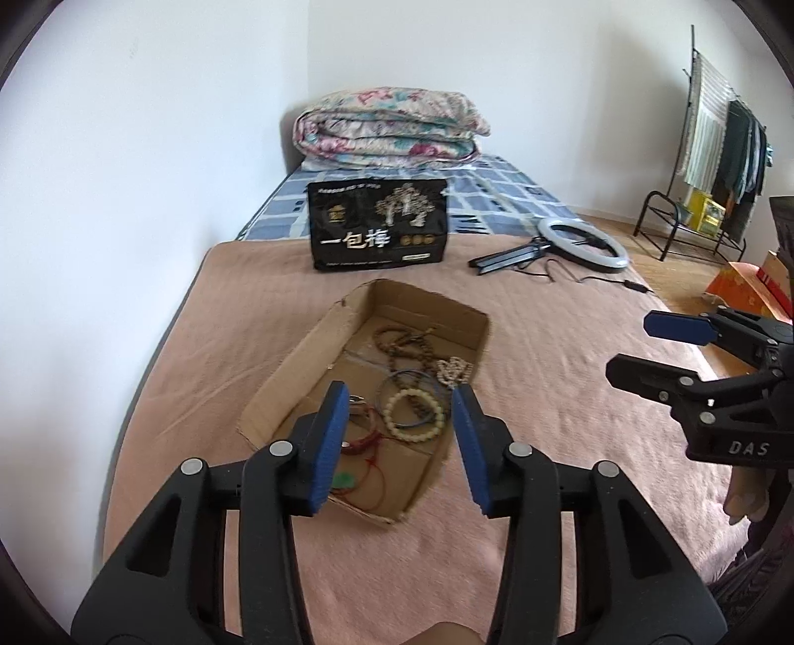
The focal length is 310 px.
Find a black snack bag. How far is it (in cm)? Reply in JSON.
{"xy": [362, 223], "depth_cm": 47.9}
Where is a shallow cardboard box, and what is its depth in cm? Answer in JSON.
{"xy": [337, 350], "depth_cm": 36.8}
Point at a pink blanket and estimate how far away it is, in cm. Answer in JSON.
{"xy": [550, 363], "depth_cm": 37.4}
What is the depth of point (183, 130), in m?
0.38
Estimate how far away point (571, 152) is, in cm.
146.6
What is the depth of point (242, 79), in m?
0.54
